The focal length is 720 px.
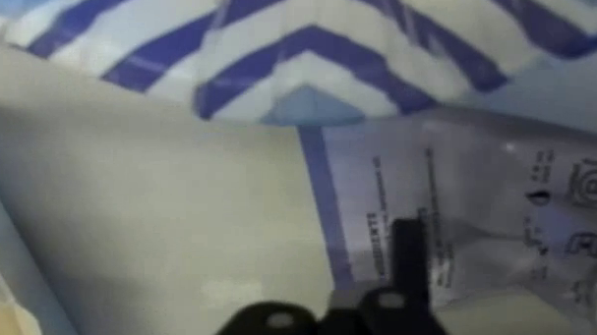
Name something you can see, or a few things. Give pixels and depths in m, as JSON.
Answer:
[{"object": "purple packet", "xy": [483, 197], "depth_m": 0.166}]

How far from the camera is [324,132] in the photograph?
16.7 centimetres

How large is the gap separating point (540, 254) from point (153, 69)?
102 mm

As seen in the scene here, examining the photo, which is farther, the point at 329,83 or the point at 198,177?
the point at 198,177

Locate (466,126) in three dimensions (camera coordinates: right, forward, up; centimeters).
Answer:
(3.7, 15.7, 0.9)

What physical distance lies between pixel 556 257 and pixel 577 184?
0.86 inches

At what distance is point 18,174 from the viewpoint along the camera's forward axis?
193 mm

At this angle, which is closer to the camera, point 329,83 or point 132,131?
point 329,83

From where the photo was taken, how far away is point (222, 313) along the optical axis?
212 millimetres

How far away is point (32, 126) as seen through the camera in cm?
18.3

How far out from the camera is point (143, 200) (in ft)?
0.627

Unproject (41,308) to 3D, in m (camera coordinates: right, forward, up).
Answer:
(-0.061, 0.182, -0.034)

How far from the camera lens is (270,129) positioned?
17.1 centimetres

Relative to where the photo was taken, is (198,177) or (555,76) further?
(198,177)

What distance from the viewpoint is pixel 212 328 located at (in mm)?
217

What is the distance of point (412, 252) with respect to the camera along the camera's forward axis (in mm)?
145

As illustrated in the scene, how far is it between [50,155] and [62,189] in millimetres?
10

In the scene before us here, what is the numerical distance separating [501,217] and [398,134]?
0.106 feet
